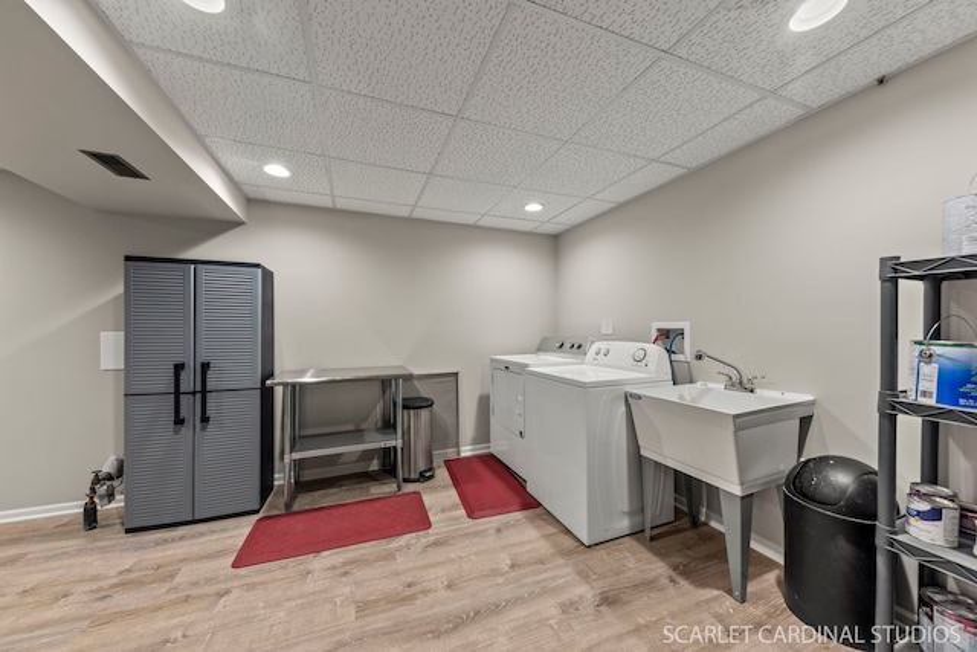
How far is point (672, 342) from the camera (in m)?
2.488
